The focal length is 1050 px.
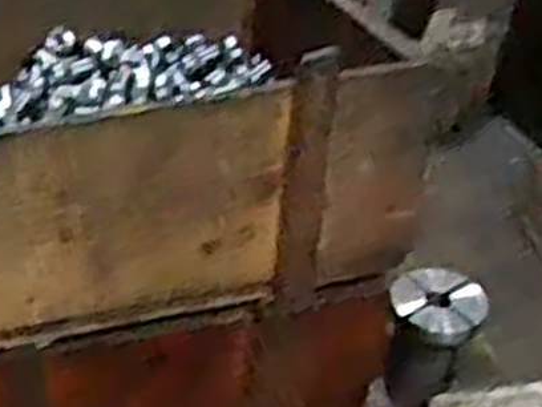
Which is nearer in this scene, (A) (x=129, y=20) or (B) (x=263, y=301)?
(B) (x=263, y=301)

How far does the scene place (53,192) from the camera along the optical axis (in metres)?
0.584

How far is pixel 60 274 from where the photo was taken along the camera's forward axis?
0.607 m

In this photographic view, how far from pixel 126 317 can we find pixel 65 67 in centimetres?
18.6

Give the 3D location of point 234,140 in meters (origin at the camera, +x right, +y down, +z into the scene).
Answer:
(-0.021, -0.036, 0.613)

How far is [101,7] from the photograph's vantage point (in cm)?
81.9

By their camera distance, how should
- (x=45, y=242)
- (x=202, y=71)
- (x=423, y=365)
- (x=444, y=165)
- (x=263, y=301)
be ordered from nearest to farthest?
(x=45, y=242)
(x=263, y=301)
(x=202, y=71)
(x=423, y=365)
(x=444, y=165)

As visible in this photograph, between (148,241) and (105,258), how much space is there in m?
0.027

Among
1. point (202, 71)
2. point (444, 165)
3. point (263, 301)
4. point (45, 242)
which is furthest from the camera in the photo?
point (444, 165)

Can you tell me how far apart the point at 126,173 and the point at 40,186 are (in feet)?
0.163

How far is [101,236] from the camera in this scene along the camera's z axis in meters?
0.607

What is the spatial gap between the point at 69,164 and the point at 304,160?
14.4 centimetres

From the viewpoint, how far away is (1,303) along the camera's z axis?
596 millimetres

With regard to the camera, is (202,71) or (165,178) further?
(202,71)

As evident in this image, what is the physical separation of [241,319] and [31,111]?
0.201 m

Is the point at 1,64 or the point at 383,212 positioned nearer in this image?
the point at 383,212

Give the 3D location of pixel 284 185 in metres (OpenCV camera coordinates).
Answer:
(0.008, -0.011, 0.652)

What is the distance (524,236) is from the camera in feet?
8.053

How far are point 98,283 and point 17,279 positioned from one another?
0.168 ft

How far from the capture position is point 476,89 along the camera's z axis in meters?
2.623

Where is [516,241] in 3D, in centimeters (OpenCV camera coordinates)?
(53.6, 8.6, 248.0)

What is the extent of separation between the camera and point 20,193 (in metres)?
0.577

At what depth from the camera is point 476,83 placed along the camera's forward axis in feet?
8.789
